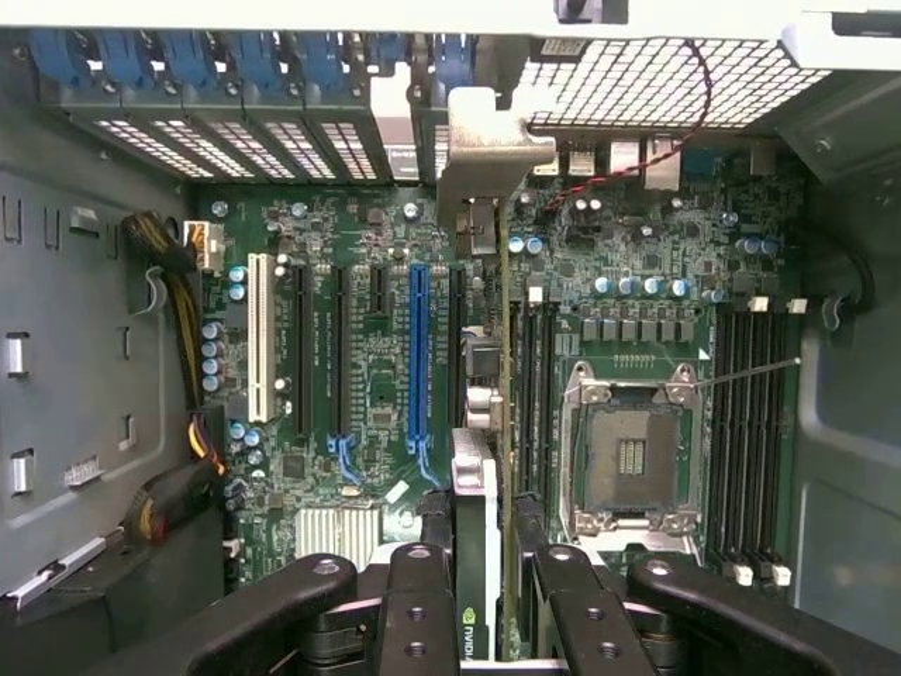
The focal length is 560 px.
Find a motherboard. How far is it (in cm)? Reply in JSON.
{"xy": [352, 338], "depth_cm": 29.4}
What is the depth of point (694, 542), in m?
0.290
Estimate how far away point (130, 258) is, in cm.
23.8
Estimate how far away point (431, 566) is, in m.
0.104
